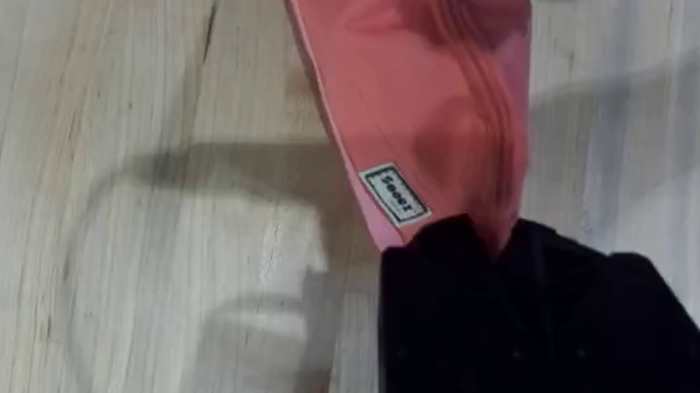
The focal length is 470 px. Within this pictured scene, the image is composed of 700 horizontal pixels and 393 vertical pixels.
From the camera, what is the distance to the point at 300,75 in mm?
265

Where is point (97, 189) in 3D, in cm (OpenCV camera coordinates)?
(-13.2, -0.4, 25.3)

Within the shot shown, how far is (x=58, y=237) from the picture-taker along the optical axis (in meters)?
0.251

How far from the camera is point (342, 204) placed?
0.264 m

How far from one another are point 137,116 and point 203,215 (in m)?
0.063

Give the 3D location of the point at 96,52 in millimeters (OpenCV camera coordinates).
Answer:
(-134, -77, 256)

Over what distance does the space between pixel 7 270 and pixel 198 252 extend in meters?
0.094

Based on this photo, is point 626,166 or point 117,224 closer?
point 117,224

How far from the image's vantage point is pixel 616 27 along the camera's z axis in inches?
11.16

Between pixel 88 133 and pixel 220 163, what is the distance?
2.72 inches

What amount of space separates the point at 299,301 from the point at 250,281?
0.095 ft

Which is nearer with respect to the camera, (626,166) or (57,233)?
(57,233)

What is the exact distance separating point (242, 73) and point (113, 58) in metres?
0.067

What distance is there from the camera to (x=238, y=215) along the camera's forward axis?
0.850 feet

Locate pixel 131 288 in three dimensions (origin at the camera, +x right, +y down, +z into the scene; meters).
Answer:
(-0.114, 0.048, 0.253)

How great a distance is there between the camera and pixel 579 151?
0.913ft

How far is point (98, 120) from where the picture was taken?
0.255 meters

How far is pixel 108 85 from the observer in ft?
0.839

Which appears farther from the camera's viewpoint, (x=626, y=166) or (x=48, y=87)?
(x=626, y=166)

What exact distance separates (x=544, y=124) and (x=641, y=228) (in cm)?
8.7

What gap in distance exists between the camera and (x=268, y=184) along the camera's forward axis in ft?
0.856
